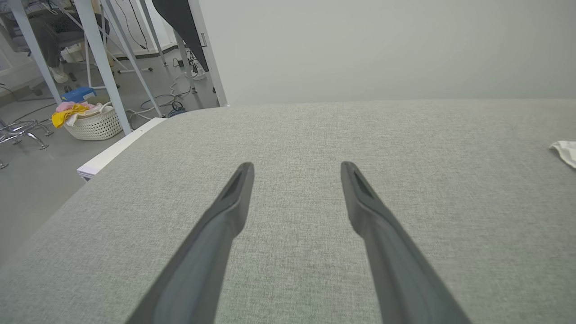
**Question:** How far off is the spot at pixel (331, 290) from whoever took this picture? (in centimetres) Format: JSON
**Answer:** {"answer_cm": 15.3}

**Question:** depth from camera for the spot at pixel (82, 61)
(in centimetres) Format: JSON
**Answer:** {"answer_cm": 216.9}

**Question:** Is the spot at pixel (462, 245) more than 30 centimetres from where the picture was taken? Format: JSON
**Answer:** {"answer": false}

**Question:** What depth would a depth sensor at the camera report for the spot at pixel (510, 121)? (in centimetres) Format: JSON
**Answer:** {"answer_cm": 28.6}

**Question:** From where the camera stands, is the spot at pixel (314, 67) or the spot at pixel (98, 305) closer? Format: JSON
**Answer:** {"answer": "spot at pixel (98, 305)"}

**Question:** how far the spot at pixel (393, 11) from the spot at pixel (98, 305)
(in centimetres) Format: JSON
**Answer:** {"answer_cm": 67.5}

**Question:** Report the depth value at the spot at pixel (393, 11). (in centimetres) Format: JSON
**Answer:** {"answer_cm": 48.9}

